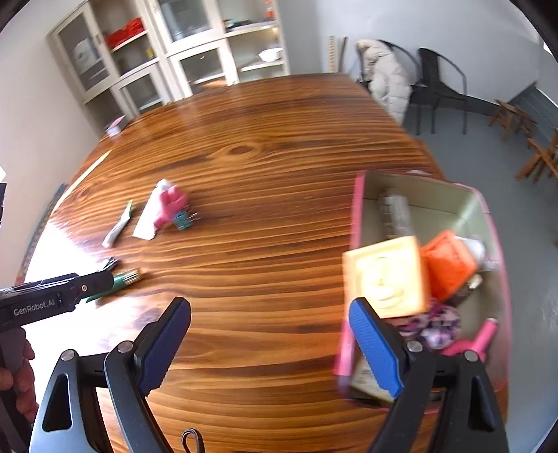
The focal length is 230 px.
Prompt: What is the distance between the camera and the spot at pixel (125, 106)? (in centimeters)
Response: 129.7 cm

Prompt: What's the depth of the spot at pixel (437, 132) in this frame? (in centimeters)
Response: 159.9 cm

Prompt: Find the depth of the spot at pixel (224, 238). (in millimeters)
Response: 285 mm

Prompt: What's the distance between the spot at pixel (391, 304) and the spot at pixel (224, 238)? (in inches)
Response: 8.4 in

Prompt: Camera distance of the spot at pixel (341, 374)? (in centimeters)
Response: 13.3 cm

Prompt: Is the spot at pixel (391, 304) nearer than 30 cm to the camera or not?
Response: yes

